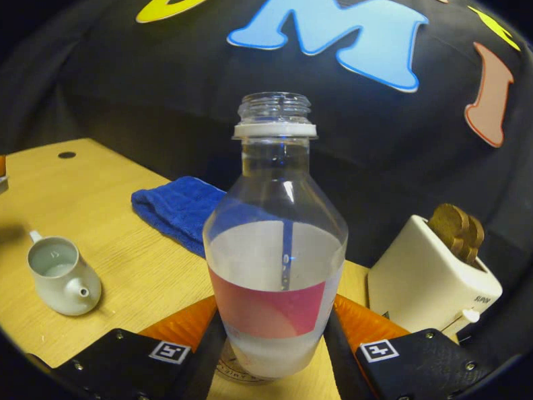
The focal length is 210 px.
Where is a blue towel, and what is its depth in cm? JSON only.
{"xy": [177, 208], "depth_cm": 31.2}
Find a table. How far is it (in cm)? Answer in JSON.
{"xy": [110, 223], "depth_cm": 25.7}
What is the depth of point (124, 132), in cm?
43.1
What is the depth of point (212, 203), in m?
0.36
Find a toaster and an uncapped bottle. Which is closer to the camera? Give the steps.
Toaster: at (434, 277), depth ≈ 16.7 cm
Uncapped bottle: at (274, 250), depth ≈ 7.6 cm
Depths: 7.6 < 16.7
Answer: uncapped bottle
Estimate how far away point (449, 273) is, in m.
0.15
